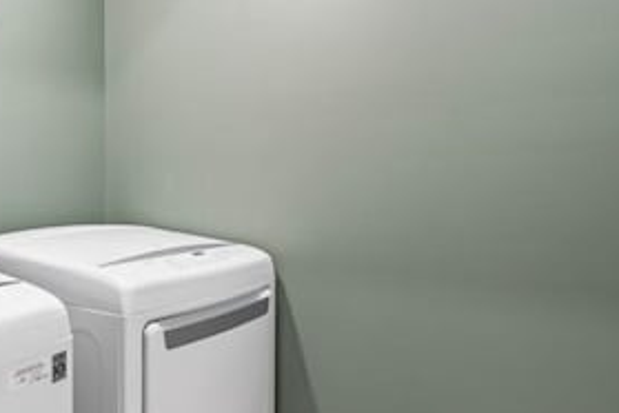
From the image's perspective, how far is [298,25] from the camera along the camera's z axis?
176cm

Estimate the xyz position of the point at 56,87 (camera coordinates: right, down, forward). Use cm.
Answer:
(-90, -42, 192)

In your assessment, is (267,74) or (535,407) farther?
(267,74)

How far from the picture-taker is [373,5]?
166cm

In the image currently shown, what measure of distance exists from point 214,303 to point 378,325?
0.49 meters

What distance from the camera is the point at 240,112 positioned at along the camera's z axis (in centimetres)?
185

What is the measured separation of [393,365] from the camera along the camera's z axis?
1671 millimetres

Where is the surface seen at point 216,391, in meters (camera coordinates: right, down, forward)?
(-0.25, 0.47, 1.46)

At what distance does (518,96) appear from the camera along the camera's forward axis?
1509mm

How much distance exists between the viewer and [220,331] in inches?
58.0

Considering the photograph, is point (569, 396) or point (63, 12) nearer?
point (569, 396)

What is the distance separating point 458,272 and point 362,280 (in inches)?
10.3

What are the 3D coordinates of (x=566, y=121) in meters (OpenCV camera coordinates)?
(0.58, -0.20, 1.46)

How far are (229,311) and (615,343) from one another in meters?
0.89

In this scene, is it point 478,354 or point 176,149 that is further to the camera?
point 176,149

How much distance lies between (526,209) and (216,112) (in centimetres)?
97

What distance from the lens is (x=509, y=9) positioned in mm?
1510

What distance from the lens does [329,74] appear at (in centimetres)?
172

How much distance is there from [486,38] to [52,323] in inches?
48.0

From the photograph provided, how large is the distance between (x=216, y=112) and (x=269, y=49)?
0.88ft

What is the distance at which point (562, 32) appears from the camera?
4.80 feet
